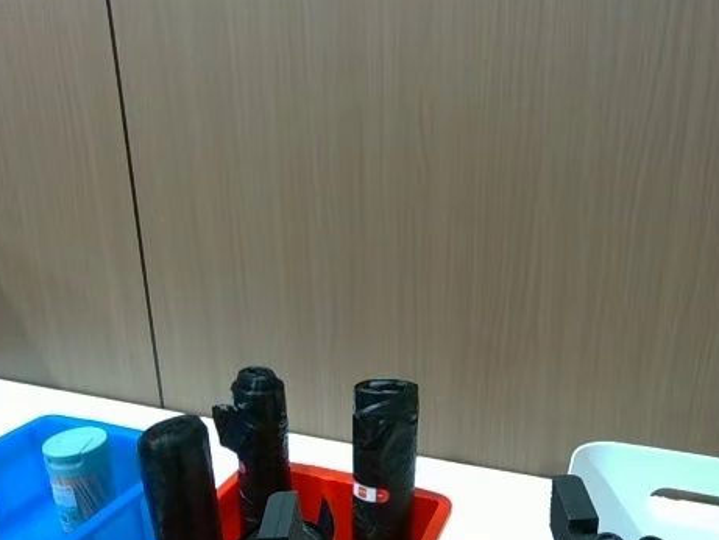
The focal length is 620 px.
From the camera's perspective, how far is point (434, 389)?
61.6 centimetres

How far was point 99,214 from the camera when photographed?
0.72 m

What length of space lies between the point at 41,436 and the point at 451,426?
0.39m

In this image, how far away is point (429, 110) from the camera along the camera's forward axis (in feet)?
1.81

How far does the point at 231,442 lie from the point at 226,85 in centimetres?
35.3

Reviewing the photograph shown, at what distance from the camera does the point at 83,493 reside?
510 millimetres

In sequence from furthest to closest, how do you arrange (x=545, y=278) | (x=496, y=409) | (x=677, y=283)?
(x=496, y=409) > (x=545, y=278) > (x=677, y=283)

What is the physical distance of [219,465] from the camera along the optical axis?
642mm

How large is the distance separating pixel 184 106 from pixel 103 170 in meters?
0.13

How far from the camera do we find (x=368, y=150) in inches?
22.95

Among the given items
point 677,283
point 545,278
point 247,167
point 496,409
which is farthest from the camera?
point 247,167

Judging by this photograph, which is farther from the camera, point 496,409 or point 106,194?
point 106,194

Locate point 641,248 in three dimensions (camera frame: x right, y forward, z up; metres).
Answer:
(0.241, 0.507, 0.018)

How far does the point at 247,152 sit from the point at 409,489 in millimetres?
373

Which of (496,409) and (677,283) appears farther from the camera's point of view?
(496,409)

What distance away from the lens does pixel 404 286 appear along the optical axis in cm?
60.1

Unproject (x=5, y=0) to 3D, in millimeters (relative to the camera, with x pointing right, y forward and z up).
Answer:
(-369, 693, 281)

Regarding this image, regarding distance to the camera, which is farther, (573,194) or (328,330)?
(328,330)

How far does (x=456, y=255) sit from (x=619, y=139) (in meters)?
0.17

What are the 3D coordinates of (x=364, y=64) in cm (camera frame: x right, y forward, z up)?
(0.5, 56.6, 18.4)

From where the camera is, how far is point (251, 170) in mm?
636

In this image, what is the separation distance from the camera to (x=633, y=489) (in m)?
0.42

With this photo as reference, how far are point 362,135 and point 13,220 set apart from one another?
462mm
